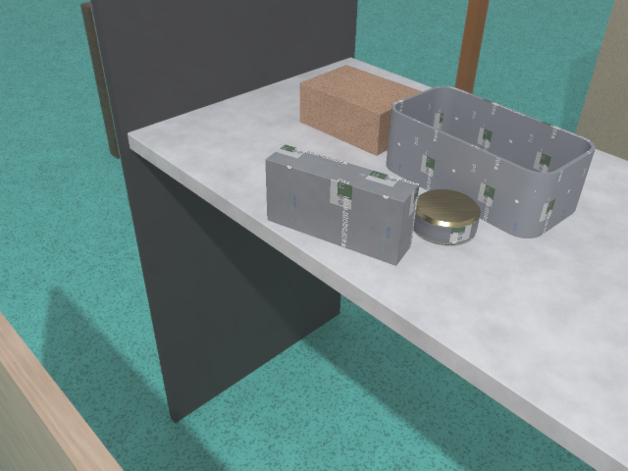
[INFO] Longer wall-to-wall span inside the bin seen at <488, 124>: 25.3 centimeters
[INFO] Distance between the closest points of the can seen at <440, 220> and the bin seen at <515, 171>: 1.1 centimeters
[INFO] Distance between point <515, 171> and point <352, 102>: 29.8 centimeters
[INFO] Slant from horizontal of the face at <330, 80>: 0 deg
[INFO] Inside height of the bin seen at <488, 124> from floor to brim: 8.9 centimeters
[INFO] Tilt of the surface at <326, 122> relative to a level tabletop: 90 deg
